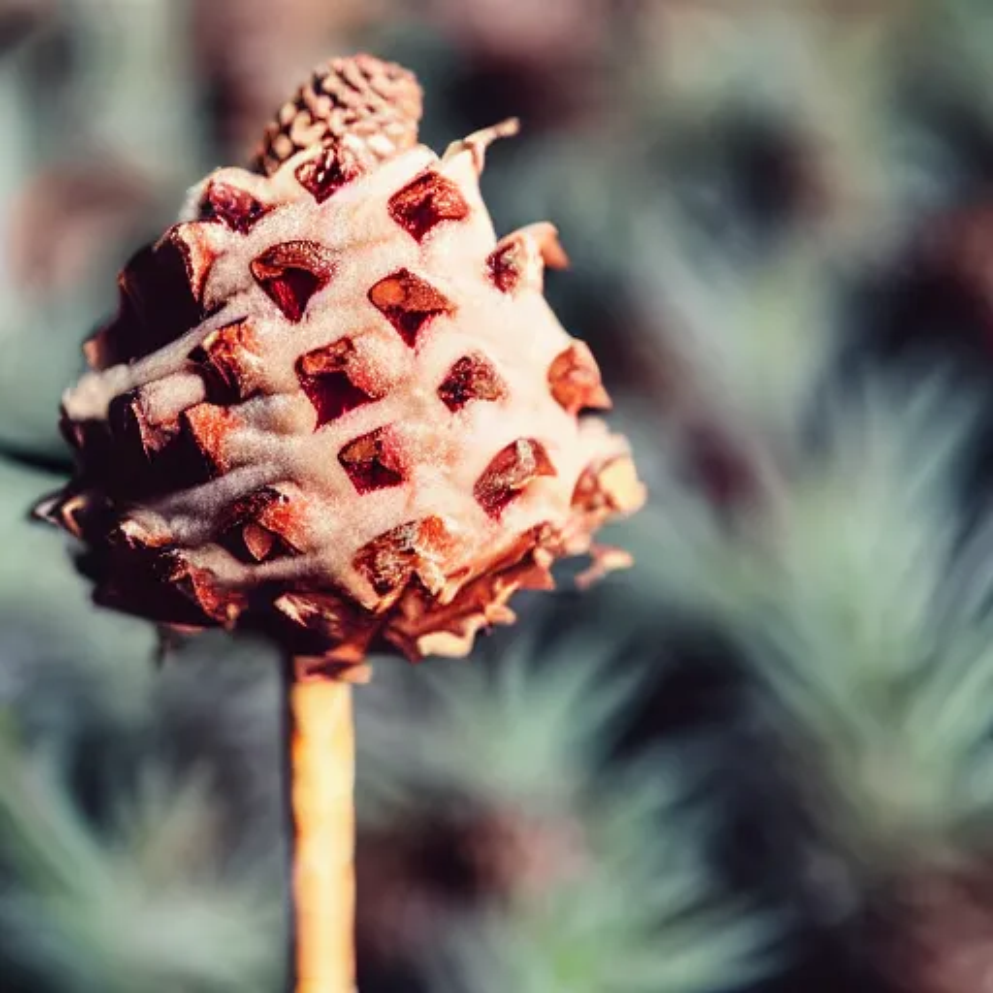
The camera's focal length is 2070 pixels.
[request] Can you tell how far the pinecone @ (342, 412) is from the camera?
1. 0.9 inches
2. 3.8 inches
3. 1.8 inches
4. 7.9 inches
[reply] 4.
[request] I'm about to grab the pinecone @ (342, 412). How wide is it?
1. 2.2 inches
2. 1.1 inches
[reply] 1.
